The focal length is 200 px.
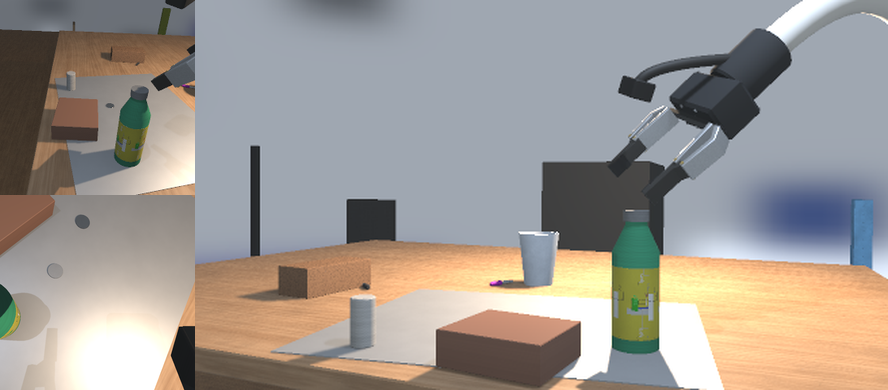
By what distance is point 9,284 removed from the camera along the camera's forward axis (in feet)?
0.921

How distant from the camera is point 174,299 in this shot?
365mm

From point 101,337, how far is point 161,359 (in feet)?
0.372

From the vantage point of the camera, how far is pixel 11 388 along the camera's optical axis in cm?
26.0

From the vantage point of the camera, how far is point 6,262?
28.4 centimetres

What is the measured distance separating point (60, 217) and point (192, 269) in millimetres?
266

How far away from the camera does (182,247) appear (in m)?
0.392

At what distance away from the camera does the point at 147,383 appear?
320 mm

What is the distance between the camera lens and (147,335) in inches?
13.19

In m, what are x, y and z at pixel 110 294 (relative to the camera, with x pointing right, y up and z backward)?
(0.020, -0.004, -0.326)

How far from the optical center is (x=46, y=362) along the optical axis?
27.8cm

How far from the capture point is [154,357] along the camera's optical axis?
1.091 ft

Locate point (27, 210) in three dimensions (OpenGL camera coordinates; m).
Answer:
(-0.093, 0.109, -0.266)

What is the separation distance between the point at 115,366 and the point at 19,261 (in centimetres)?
21.3

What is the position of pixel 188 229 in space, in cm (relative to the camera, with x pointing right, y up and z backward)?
(18.5, 12.7, -40.5)
